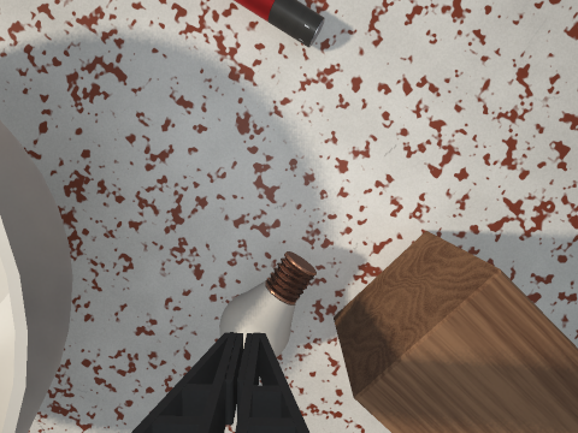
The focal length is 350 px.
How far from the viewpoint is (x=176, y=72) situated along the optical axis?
0.13 m

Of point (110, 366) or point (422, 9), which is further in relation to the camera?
point (110, 366)

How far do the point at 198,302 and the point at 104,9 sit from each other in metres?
0.12

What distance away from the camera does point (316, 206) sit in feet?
0.45

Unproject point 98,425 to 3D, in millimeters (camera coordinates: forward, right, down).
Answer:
(152, -84, 92)

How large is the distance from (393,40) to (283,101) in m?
0.04

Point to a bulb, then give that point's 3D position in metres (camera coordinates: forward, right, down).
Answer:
(270, 303), at (0.120, -0.006, 0.030)

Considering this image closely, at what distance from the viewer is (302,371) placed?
5.77 inches

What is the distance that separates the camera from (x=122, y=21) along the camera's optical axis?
12.6cm

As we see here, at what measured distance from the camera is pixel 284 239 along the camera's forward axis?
138 mm

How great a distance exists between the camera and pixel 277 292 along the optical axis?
0.400 feet

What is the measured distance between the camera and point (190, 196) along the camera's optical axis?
0.446 ft

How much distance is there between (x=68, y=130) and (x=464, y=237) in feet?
0.52

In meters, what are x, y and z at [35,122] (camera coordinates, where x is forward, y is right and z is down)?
(0.132, -0.097, -0.036)

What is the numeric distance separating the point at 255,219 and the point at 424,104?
7.6 centimetres

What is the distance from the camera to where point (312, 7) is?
125 millimetres

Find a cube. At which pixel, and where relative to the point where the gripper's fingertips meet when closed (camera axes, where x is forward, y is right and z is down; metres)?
(464, 351), offset (-0.014, 0.058, -0.006)
